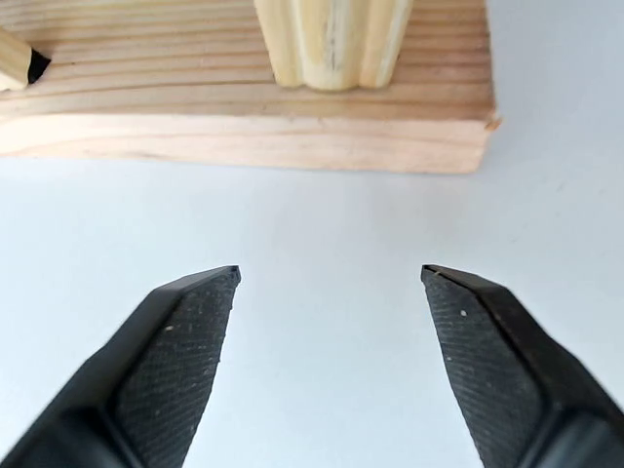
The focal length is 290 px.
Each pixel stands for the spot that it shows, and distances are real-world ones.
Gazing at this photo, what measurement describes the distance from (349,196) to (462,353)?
0.086 meters

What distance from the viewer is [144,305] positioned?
0.068 metres

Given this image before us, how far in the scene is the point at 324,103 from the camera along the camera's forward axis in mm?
130

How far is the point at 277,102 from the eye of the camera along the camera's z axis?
0.442ft

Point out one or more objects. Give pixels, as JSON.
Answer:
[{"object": "leg", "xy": [331, 39]}]

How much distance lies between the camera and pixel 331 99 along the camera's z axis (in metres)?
0.130

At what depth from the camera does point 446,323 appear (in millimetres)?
84

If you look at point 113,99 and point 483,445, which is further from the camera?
point 113,99

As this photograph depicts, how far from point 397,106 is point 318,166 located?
4.6 cm

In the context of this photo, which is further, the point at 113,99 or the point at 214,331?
the point at 113,99

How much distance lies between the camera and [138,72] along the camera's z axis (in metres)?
0.157

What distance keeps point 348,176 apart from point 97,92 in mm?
143

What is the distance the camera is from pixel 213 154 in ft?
0.506

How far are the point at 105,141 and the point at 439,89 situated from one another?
0.170 meters

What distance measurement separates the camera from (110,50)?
16.8 centimetres

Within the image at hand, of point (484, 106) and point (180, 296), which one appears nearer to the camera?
point (180, 296)

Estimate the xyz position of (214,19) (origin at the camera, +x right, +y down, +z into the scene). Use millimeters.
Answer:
(-59, -129, 163)

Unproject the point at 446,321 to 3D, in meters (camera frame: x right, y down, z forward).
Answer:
(0.035, 0.019, 0.084)
